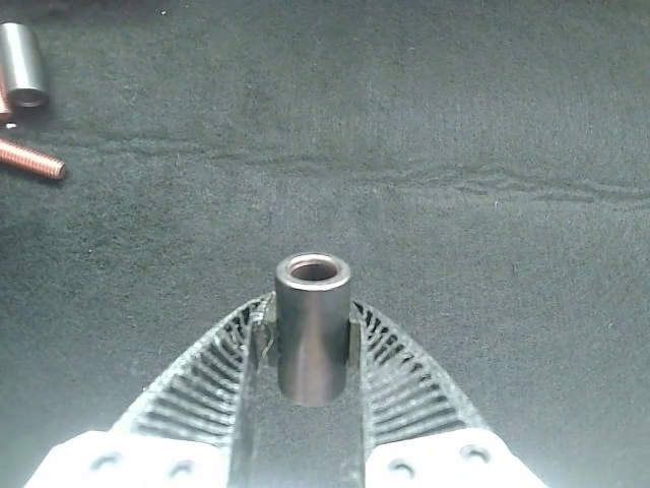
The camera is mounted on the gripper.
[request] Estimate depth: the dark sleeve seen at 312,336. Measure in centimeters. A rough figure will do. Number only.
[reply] 12
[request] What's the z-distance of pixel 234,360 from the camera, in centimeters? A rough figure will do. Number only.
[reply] 10
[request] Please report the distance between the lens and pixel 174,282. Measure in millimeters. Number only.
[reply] 223
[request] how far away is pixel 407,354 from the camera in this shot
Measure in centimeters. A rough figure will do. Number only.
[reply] 10
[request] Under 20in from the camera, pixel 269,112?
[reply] Yes.
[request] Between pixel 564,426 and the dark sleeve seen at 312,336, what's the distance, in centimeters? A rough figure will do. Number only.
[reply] 20
